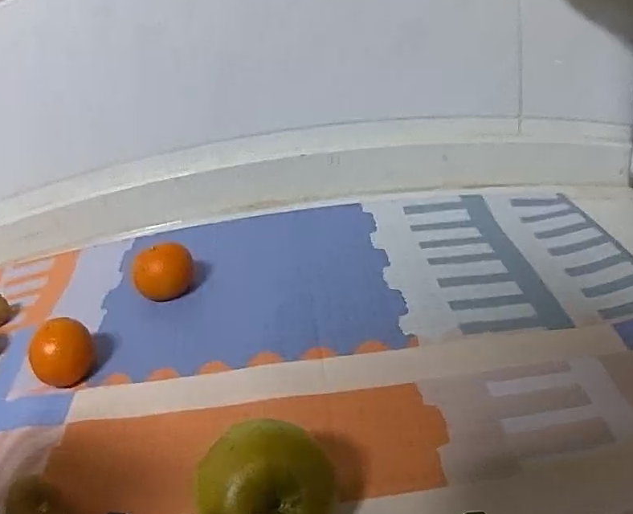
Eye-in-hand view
the point at (468,166) depth estimate (cm): 42.3
camera-nearest of the point at (420,217) and the point at (193,405): point at (193,405)
range to the point at (402,369) (cm): 23.4
distance camera to the point at (83,80) (cm): 37.4
foreground pick, the point at (205,189) vs the point at (53,389): point at (53,389)
